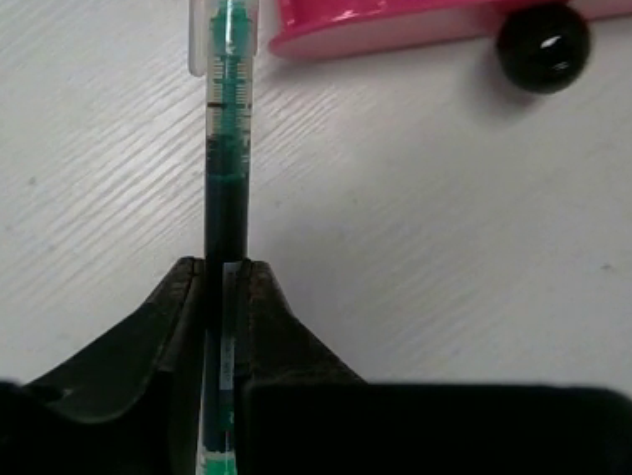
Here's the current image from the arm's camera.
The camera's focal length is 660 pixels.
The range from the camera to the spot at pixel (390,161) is 25.5 centimeters.
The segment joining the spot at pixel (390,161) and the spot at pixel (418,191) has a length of 1.6 centimeters.
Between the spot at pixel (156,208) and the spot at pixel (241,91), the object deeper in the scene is the spot at pixel (156,208).
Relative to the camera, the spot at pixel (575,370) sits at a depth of 26.7 centimeters.
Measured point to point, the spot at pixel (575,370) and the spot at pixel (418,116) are 11.6 centimeters apart.
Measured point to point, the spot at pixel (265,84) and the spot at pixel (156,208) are 6.3 centimeters apart.
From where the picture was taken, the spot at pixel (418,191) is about 25.7 centimeters away.
